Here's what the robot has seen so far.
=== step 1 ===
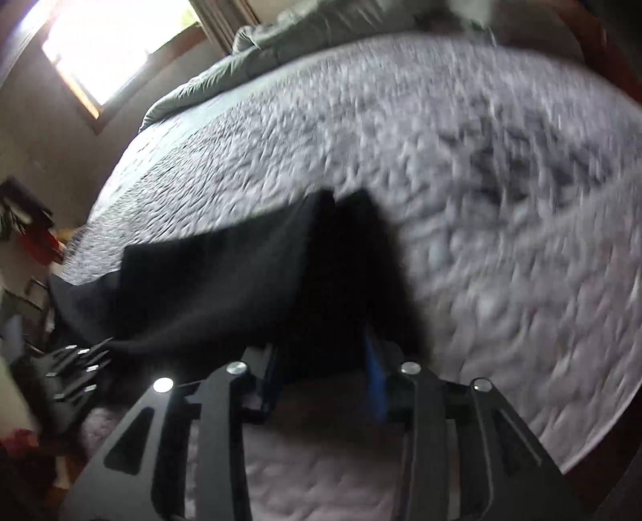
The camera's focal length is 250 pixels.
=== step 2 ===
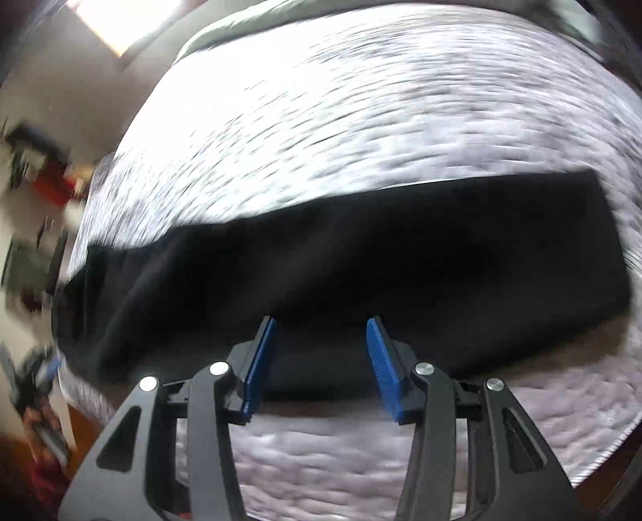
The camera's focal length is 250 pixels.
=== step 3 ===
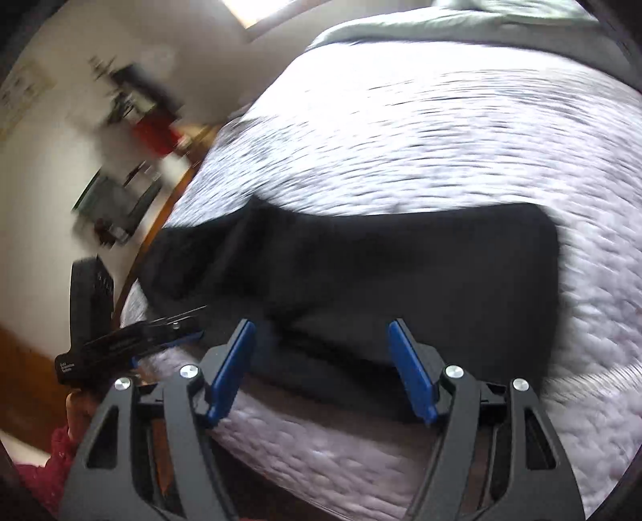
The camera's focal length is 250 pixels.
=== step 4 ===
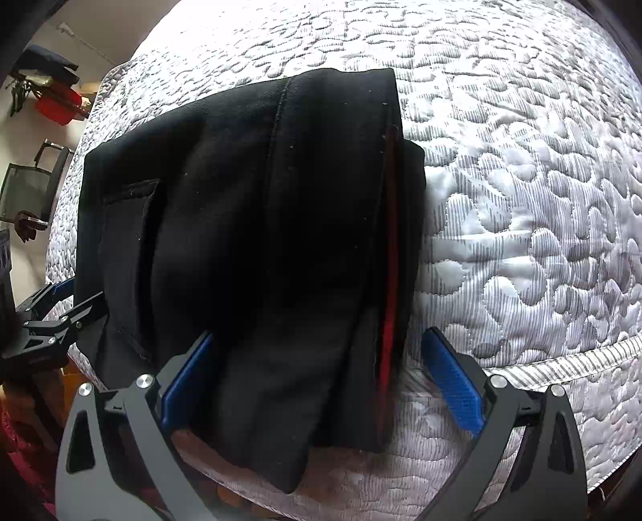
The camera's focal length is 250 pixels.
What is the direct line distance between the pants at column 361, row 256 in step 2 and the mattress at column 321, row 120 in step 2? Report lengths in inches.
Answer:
Around 6.5 in, point to point.
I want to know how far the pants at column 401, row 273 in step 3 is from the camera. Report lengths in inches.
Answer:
8.3 in, roughly.
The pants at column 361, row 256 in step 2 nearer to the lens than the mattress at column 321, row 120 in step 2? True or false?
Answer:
true
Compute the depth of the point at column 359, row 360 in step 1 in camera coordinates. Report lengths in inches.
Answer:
That's 4.7 in.
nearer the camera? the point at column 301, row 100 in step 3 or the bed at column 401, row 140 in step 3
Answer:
The closer one is the bed at column 401, row 140 in step 3.
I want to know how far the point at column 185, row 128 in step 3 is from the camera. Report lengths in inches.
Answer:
The camera is 75.0 in from the point at column 185, row 128 in step 3.
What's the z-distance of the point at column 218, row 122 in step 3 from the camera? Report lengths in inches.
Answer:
The depth is 86.9 in.
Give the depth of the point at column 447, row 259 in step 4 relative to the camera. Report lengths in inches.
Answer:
I'd estimate 4.2 in.
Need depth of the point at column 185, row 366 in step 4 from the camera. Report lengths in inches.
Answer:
I'd estimate 3.1 in.
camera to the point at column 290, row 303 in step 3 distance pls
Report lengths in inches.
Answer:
The depth is 9.7 in.
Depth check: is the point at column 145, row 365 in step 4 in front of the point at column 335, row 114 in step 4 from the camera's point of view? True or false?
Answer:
false
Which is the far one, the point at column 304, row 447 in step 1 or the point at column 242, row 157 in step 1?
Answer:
Farther: the point at column 242, row 157 in step 1
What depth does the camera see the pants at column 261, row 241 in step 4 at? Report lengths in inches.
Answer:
About 3.4 in.
